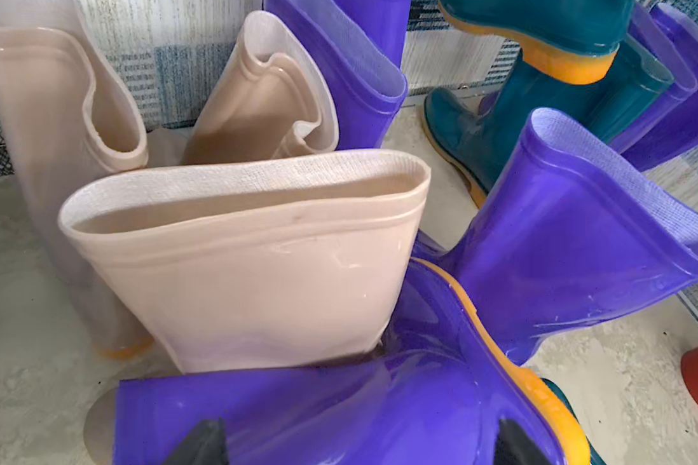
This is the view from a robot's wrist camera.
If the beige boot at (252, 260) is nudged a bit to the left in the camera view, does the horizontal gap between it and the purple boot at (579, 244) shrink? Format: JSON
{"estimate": "no"}
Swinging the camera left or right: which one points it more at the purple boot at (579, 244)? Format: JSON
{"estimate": "right"}
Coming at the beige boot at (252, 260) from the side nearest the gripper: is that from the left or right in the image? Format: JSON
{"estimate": "right"}
